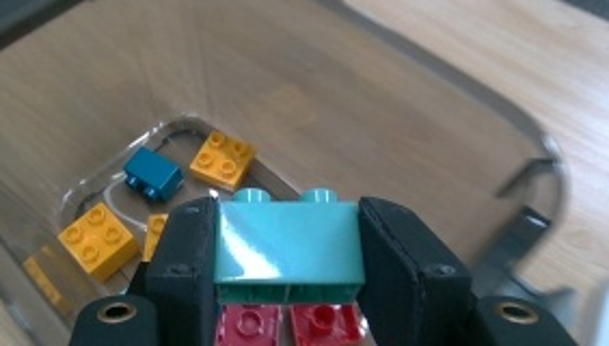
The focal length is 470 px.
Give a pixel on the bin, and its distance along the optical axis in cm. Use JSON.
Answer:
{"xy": [504, 130], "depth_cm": 16.8}

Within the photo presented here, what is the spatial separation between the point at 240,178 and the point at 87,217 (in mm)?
93

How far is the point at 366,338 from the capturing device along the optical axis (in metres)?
0.24

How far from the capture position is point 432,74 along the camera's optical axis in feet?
0.59

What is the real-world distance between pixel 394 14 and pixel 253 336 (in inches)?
11.12

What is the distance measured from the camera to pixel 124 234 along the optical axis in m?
0.25

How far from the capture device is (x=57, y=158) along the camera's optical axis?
27.8cm

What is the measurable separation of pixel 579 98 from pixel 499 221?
0.24m

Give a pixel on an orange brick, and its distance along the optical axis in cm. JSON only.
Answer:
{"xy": [98, 238], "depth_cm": 24.7}

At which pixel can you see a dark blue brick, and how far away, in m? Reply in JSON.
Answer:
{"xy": [152, 171], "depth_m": 0.282}

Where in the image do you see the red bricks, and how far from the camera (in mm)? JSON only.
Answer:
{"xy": [325, 331], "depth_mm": 229}

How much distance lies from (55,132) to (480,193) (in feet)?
0.76

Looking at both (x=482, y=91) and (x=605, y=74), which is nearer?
(x=482, y=91)

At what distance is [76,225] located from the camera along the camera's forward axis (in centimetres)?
24.9

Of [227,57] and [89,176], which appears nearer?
[227,57]

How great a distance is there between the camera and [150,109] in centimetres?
31.6

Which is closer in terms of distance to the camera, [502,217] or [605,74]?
[502,217]

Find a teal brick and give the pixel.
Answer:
(286, 243)

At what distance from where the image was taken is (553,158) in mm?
161

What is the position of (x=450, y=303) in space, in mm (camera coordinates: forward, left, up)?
(72, -21, -20)

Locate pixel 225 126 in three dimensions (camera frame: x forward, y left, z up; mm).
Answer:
(323, 55, 32)

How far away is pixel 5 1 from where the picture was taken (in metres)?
0.21
